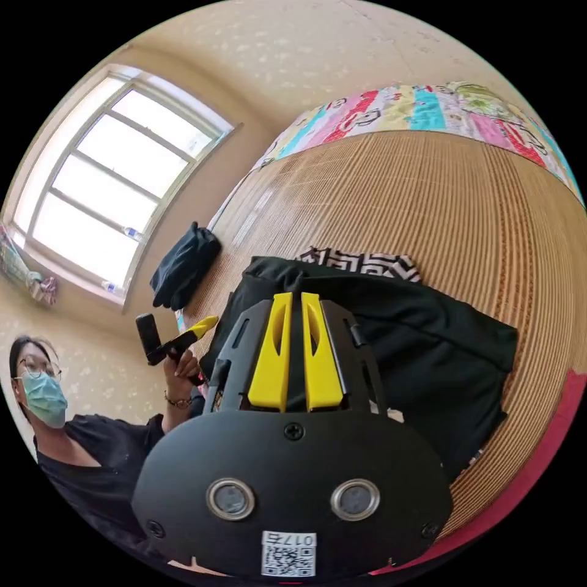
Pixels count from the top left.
What distance separates the point at [403, 388] from the camera? A rough figure will do.
Answer: around 16 centimetres
What's the distance to the point at [228, 156] from the camera position? A rough figure will do.
Answer: around 109 centimetres
How far is the point at [180, 207] from where the picture was taken? A rough figure will do.
Answer: around 107 centimetres
What margin of depth does the point at [179, 238] have over the point at [185, 353]? A rough figure will do.
Answer: around 83 centimetres
distance from camera to the point at [154, 210]? A rough figure will do.
Answer: around 107 centimetres
